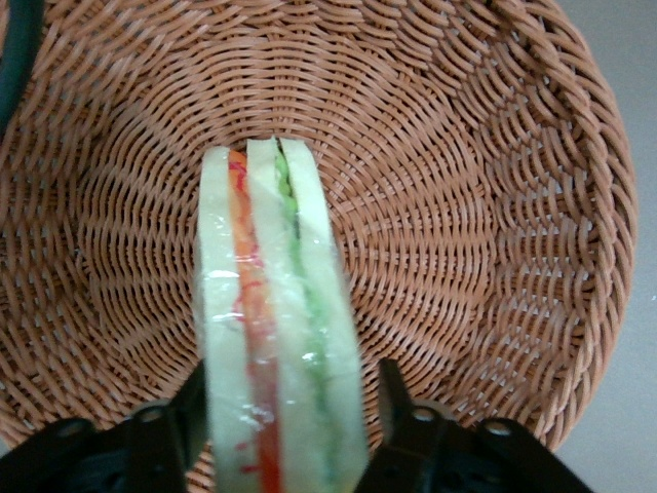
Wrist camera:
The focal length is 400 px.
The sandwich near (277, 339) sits 4.7 in from the camera.
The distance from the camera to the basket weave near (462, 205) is 7.7 in.
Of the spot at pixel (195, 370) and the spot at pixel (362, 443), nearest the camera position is the spot at pixel (362, 443).
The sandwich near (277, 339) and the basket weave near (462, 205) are 4.7 in apart.
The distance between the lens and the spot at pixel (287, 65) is 7.4 in.
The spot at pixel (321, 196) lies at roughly 6.1 in from the camera.
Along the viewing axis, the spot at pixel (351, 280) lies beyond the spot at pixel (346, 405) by 3.3 in.
